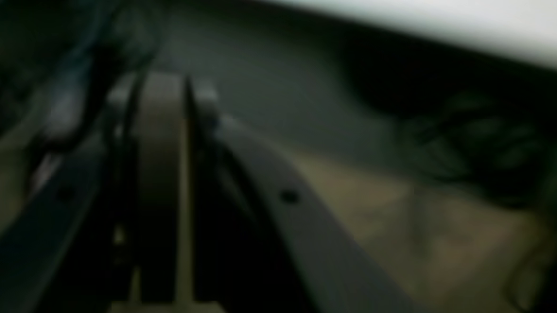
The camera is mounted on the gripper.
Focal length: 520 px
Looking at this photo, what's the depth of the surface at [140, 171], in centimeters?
9 centimeters
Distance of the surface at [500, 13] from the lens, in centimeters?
20 centimeters
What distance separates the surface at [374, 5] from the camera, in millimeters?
193 millimeters
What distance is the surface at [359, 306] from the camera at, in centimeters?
6 centimeters
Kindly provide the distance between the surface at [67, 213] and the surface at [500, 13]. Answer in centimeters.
18 centimeters
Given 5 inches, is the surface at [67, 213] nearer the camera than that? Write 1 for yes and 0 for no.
1
